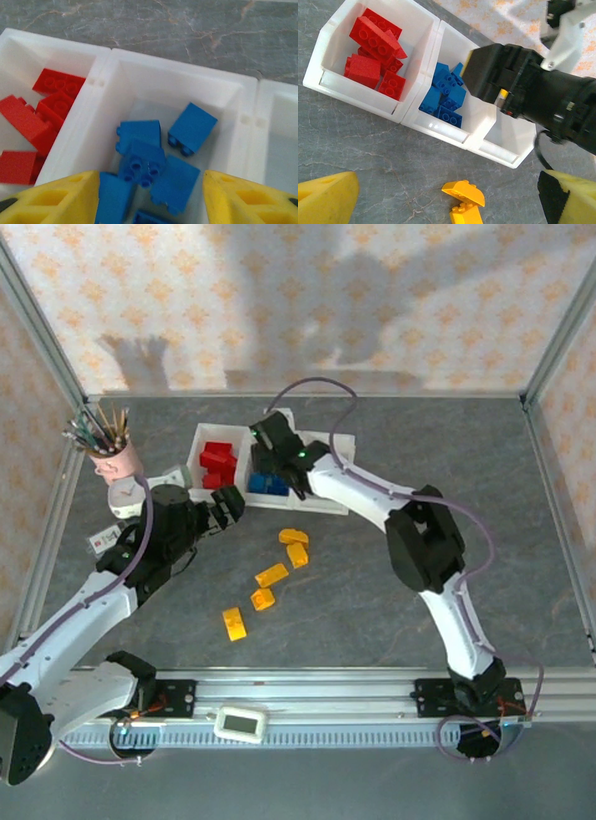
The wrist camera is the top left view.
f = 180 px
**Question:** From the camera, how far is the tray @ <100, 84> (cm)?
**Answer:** About 14.7 centimeters.

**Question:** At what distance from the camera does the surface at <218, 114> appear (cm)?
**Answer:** I'd estimate 17.9 centimeters.

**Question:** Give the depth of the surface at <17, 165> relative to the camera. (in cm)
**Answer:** I'd say 17.8 centimeters.

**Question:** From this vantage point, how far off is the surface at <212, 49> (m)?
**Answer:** The depth is 0.241 meters.

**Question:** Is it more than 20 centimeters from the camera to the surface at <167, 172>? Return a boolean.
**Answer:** false

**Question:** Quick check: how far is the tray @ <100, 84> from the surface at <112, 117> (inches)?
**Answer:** The distance is about 1.5 inches.

